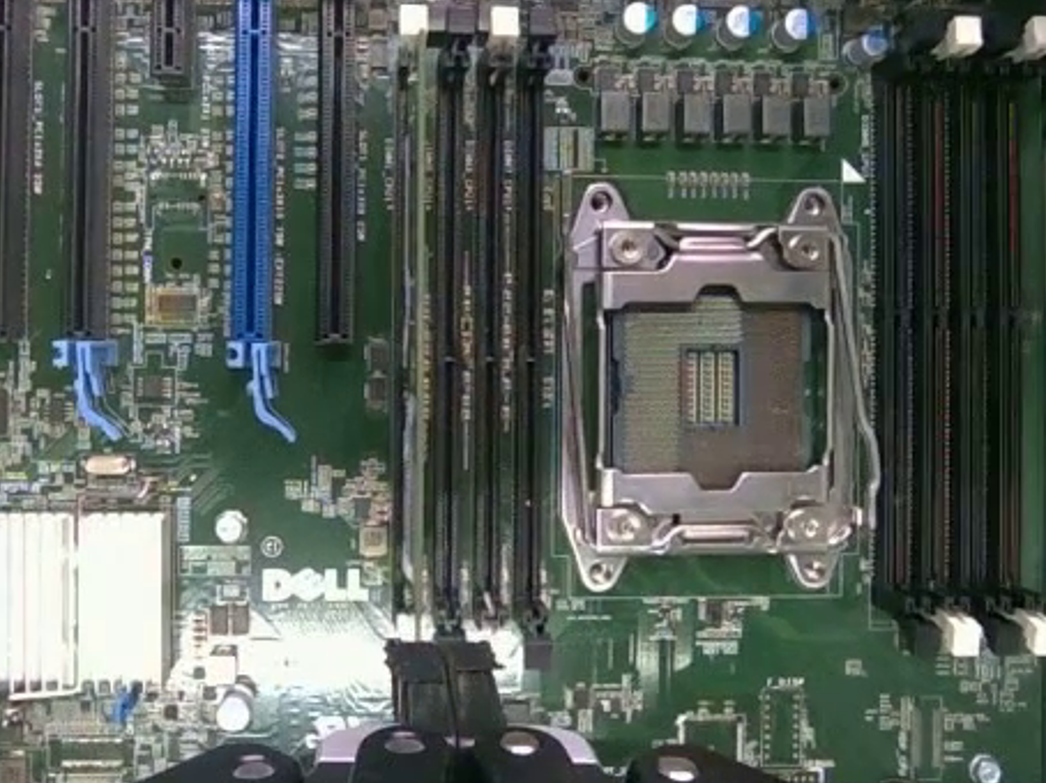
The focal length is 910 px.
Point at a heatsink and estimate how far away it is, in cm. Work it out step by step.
Pixel: (70, 588)
Endpoints: (73, 514), (73, 692)
Size in pixels = 692 − 514 = 178 px
Actual size ≈ 4.3 cm
Depth = focal length × actual size / size in pixels = 910 × 4.3 / 178 = 22.0 cm
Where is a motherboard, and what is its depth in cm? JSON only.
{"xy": [480, 219], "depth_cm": 22.9}
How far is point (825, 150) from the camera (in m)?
0.235
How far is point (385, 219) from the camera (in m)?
0.230
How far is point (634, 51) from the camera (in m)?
0.233
